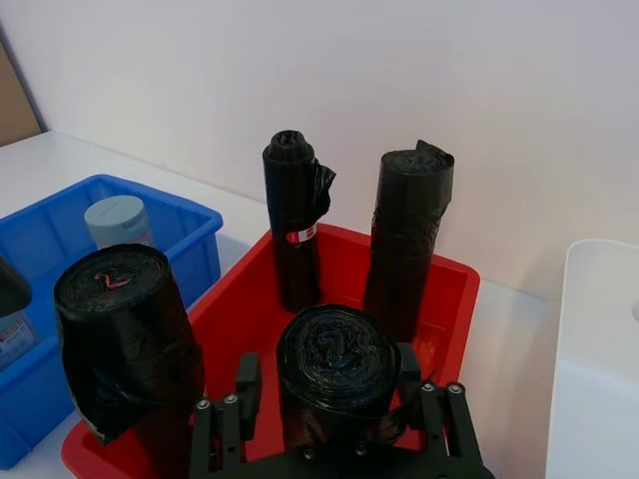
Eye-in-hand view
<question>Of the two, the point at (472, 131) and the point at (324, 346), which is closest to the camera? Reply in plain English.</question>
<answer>The point at (324, 346) is closest.</answer>
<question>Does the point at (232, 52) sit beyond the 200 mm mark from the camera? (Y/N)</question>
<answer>Y</answer>
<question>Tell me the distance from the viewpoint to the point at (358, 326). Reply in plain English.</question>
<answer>Depth: 153 mm.</answer>
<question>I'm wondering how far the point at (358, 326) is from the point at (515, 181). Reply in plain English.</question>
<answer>Roughly 252 mm in a straight line.</answer>
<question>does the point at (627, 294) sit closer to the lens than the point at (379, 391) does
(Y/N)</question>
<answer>N</answer>
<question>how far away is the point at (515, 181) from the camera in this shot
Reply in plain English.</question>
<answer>Its depth is about 334 mm.</answer>
